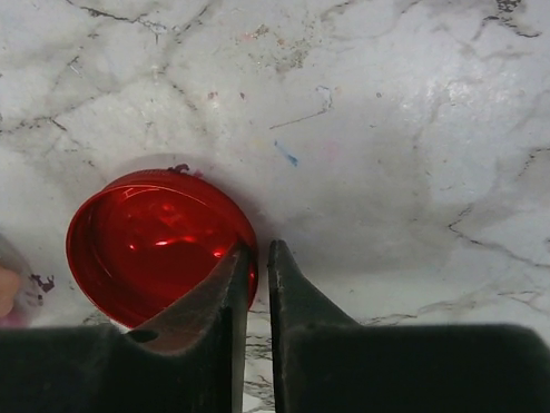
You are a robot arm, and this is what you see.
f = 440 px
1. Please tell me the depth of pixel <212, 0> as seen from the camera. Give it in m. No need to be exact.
0.11
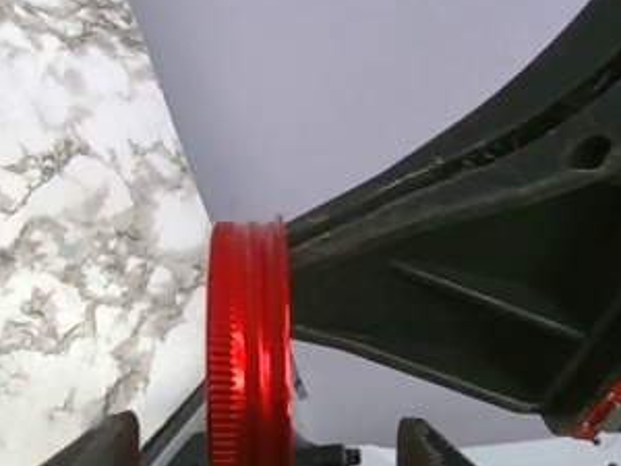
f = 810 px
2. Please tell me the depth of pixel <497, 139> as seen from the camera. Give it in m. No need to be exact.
0.18
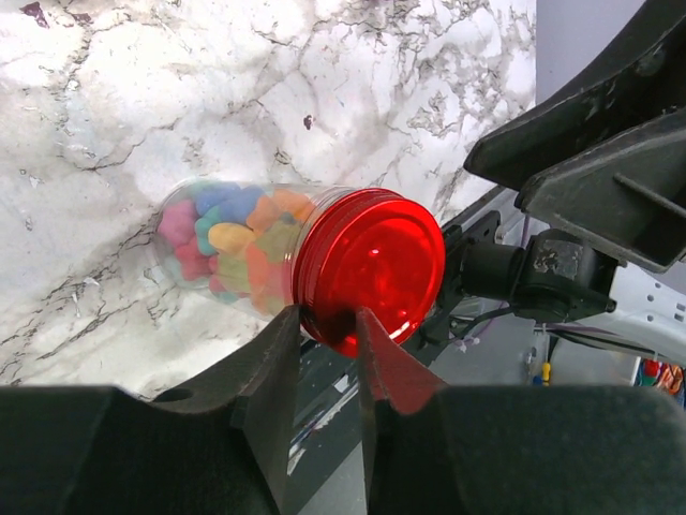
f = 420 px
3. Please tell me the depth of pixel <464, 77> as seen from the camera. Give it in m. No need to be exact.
0.43
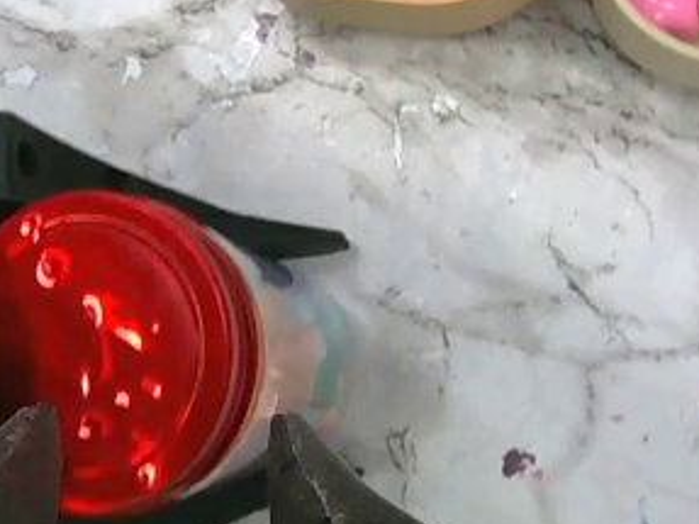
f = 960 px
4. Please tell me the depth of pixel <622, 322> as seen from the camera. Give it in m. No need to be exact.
0.28
